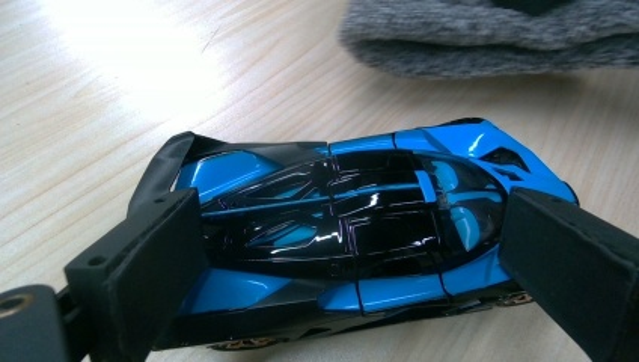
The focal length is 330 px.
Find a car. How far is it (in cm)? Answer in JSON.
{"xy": [351, 225], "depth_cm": 9.9}
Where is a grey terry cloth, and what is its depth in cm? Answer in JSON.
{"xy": [416, 38], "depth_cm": 14.2}
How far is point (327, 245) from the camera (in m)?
0.097
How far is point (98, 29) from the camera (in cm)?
20.4
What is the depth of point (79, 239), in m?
0.128
